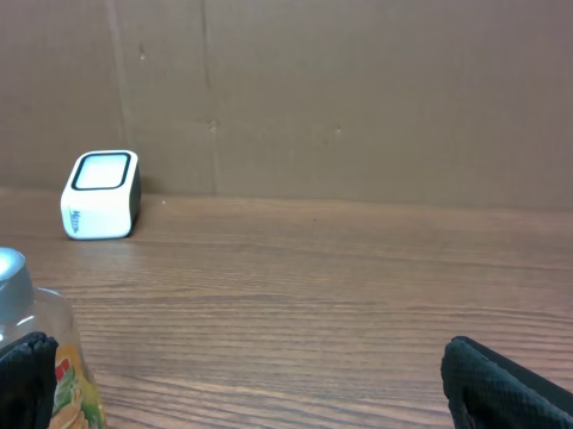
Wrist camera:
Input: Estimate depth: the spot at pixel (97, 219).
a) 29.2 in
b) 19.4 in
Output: b
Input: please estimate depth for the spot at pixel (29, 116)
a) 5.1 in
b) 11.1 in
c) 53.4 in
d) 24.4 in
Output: d
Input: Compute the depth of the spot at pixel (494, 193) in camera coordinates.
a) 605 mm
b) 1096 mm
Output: a
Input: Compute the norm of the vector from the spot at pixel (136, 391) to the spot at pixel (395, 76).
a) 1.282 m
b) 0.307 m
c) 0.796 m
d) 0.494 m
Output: d
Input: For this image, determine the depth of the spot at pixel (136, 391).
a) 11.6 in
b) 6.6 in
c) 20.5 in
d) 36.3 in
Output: a
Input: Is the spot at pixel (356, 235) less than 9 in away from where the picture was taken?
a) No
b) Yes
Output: a
